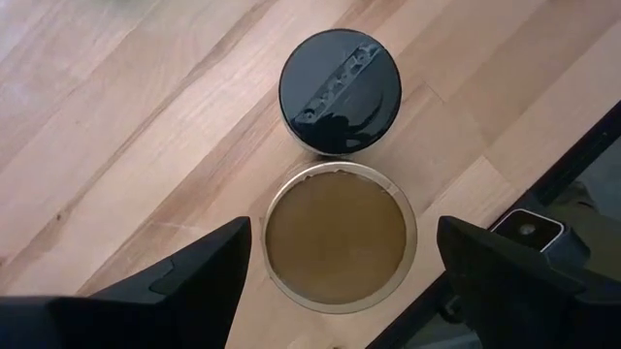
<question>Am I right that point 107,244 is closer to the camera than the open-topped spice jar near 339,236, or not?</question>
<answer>No.</answer>
